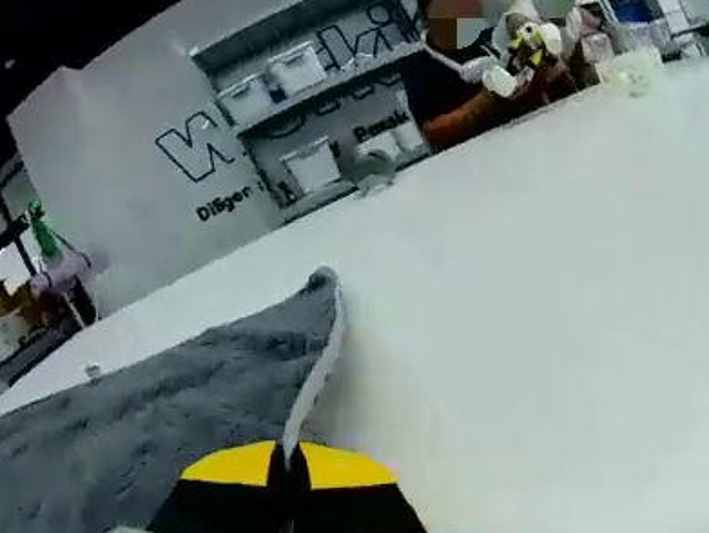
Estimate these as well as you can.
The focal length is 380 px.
> I want to know how far the point at [176, 20] is from the camera.
I'd say 2.47 meters.
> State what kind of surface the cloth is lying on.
A white tabletop
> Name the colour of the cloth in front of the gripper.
The cloth is grey.
> In the actual world, the point at [51, 222] is how far from the point at [285, 89]?
I'd say 2.28 meters.
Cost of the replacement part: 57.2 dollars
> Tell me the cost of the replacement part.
The replacement part costs 57.2 dollars.
> Find the distance between the towel at [104, 430] and the wide white tabletop at [611, 321].
Best guess: 0.37 meters.
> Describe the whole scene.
A yellow and black gripper is at the edge of a piece of fabric spread over a pale, smooth surface. Behind it is a wall with lettering and shelves that hold several containers, and assorted items are gathered toward the upper right. The view is tilted and a little blurry.
> Estimate the real-world distance between the point at [198, 151] and the point at [169, 203].
Just about 0.50 meters.
